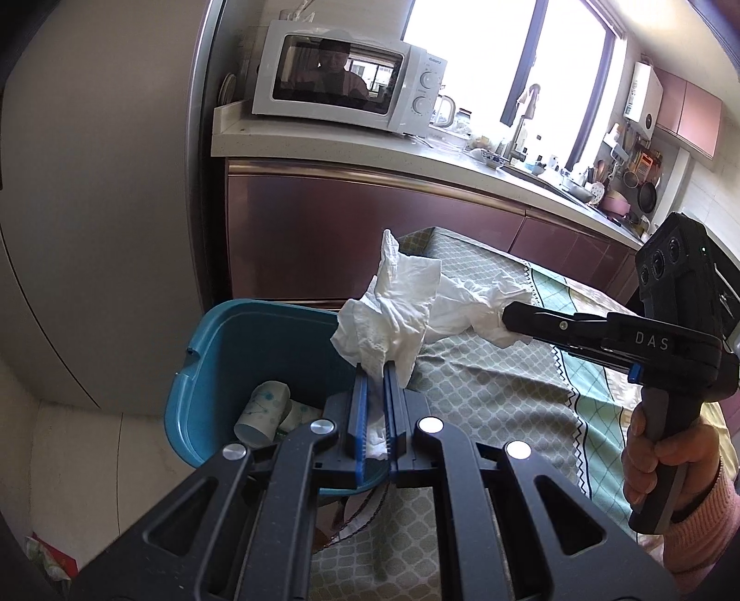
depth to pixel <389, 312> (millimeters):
123
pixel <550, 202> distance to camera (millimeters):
665
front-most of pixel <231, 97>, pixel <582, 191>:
pixel <231, 97>
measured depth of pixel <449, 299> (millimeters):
170
